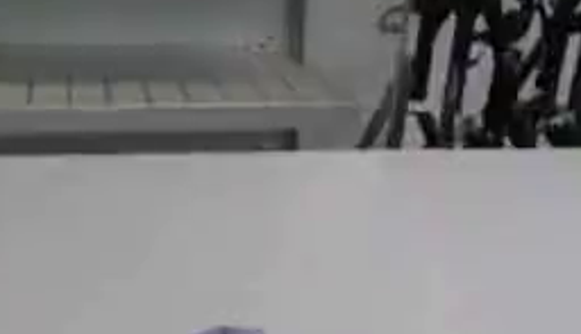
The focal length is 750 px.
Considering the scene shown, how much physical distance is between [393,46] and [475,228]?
3.079 feet

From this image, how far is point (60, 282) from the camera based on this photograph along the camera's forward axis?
442 mm

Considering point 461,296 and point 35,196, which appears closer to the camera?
point 461,296

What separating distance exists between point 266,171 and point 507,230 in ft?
0.67

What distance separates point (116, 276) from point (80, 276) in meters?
0.02

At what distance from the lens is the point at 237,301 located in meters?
0.45

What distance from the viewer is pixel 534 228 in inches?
23.46

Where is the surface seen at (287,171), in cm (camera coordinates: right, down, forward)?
(-0.5, 0.5, 67.0)

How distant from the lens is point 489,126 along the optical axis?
1276 mm

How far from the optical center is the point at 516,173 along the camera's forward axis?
2.348 ft

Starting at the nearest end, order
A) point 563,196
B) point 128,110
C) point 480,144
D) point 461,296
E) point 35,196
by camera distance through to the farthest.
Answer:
point 461,296 → point 35,196 → point 563,196 → point 128,110 → point 480,144

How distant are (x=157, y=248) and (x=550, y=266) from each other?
26.7 centimetres

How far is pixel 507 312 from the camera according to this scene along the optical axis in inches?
18.40

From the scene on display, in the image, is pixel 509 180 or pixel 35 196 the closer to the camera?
pixel 35 196

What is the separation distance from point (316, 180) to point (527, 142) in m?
0.83

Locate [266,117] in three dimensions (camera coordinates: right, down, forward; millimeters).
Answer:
(-38, -71, 1105)

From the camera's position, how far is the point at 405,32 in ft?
3.45

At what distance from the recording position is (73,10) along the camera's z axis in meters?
1.32

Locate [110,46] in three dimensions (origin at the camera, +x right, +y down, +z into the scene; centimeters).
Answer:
(-33.4, -22.1, 136.5)

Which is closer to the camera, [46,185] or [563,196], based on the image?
[46,185]

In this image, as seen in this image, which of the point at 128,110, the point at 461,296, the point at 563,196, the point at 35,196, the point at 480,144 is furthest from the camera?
the point at 480,144

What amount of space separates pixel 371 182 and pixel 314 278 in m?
0.20

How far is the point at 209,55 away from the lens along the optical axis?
1.37m
